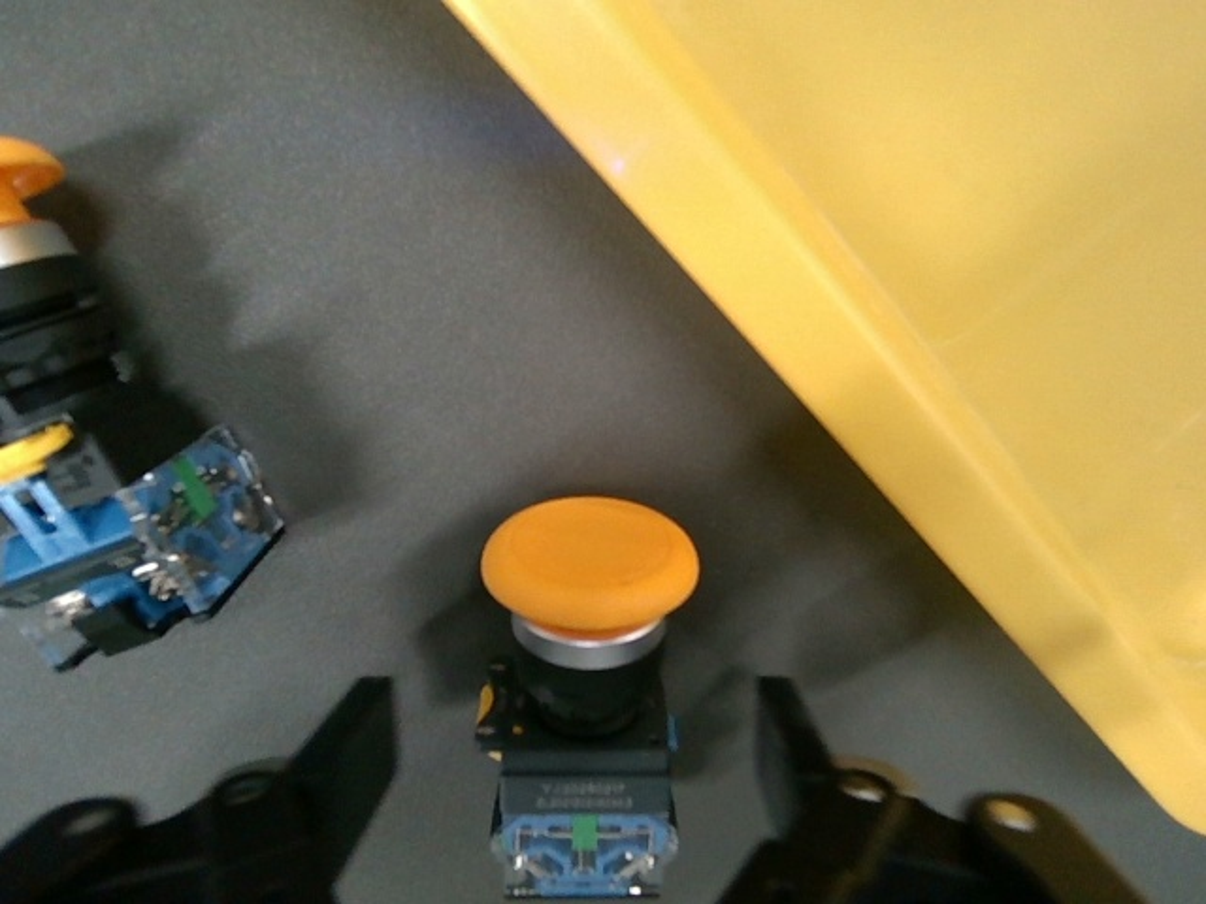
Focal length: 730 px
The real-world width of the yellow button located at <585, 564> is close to 3.9 centimeters.
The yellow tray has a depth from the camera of 13.1 centimeters.
